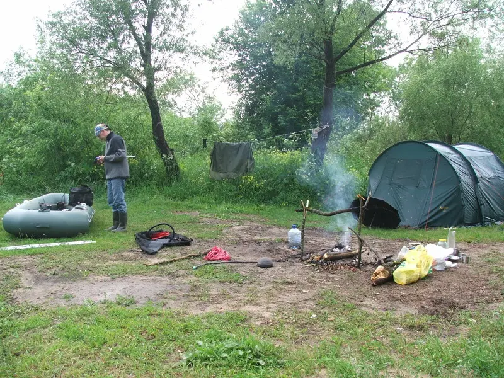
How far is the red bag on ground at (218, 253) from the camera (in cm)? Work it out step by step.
Edge pixels: (203, 257), (230, 257)
True size ≈ 35.3 cm
Size in the image = 230 - 203 = 27 px
Focal length ≈ 420 px
Depth = focal length * true size / size in the image = 420 * 35.3 / 27 = 549.1 cm
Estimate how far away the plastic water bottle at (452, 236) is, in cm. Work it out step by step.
Edge pixels: (451, 227), (451, 248)
True size ≈ 27.9 cm
Size in the image = 248 - 227 = 21 px
Depth = focal length * true size / size in the image = 420 * 27.9 / 21 = 558.0 cm
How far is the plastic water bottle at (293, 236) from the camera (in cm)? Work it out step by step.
Edge pixels: (294, 224), (294, 249)
True size ≈ 36.7 cm
Size in the image = 249 - 224 = 25 px
Depth = focal length * true size / size in the image = 420 * 36.7 / 25 = 616.6 cm
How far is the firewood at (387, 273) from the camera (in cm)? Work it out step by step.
Edge pixels: (372, 285), (401, 262)
True size ≈ 39.6 cm
Size in the image = sqrt((401 - 372)^2 + (285 - 262)^2) = 37 px
Depth = focal length * true size / size in the image = 420 * 39.6 / 37 = 449.5 cm
